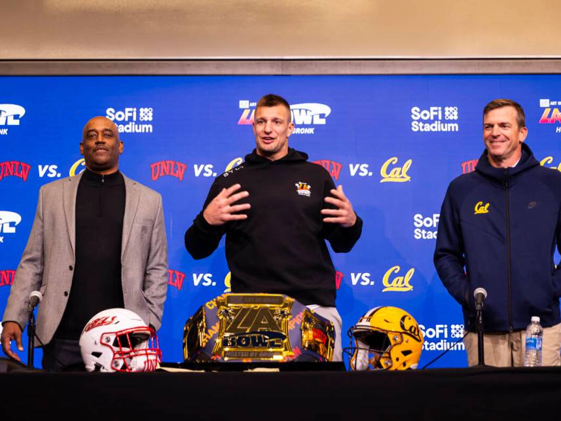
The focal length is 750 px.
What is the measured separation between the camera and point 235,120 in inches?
215

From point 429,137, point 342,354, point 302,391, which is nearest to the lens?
point 302,391

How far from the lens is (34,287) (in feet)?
12.7

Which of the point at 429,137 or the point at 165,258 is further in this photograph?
the point at 429,137

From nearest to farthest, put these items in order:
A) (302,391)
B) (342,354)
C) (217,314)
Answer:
(302,391) → (217,314) → (342,354)

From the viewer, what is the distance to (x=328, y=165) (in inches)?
213

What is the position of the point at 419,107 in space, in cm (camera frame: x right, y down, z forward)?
(101, -75, 543)

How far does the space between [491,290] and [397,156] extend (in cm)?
201

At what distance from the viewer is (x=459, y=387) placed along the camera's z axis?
220 cm

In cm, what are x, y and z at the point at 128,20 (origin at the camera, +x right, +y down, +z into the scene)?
(-112, -141, 555)

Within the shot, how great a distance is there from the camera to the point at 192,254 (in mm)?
3780

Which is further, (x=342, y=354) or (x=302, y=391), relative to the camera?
(x=342, y=354)

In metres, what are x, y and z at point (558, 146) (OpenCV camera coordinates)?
(2.00, -0.46, 5.39)

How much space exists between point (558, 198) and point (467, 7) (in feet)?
7.60

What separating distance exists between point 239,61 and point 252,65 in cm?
10

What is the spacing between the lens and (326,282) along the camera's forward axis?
3.60 metres

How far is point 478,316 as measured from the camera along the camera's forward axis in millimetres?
2841

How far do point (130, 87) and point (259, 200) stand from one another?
88.5 inches

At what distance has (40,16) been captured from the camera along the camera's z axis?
18.2 feet

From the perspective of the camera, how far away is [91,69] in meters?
5.47

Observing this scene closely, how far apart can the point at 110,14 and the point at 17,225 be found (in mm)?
1695

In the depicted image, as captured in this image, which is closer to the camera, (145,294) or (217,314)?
(217,314)

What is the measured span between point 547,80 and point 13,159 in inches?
154
